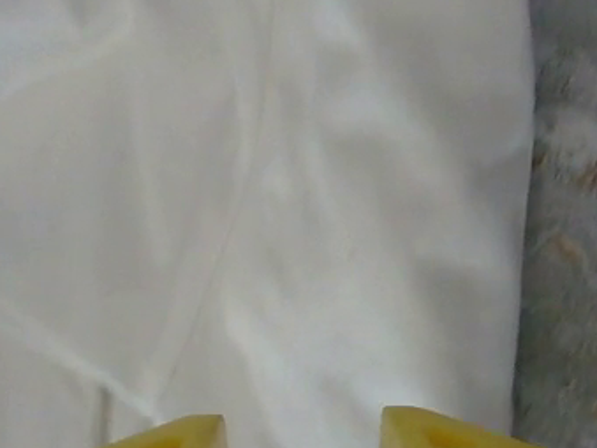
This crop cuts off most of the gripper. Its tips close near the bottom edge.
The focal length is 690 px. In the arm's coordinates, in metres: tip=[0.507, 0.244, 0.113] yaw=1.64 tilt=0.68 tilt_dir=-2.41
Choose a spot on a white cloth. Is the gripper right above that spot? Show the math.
White cloth: at (162, 92)
Spot straight below the gripper: (429, 364)
Gap right in the picture ~ -0.080 m
Gap up in the picture ~ 0.071 m
Picture right, in the arm's axes = (cos(yaw), sin(yaw)) = (cos(1.64), sin(1.64)) = (-0.069, 0.998)
Picture up, in the arm's axes = (-sin(yaw), cos(yaw)) = (-0.998, -0.069)
Move = gap right * picture right + gap up * picture up = -0.080 * (-0.069, 0.998) + 0.071 * (-0.998, -0.069) = (-0.065, -0.085) m
New position = tip + move = (0.507, 0.244) + (-0.065, -0.085) = (0.442, 0.159) m
Length of the move = sqrt((-0.065)**2 + (-0.085)**2) = 0.107 m
Lined up (within 0.02 m)? 0.107 >= 0.02, so no
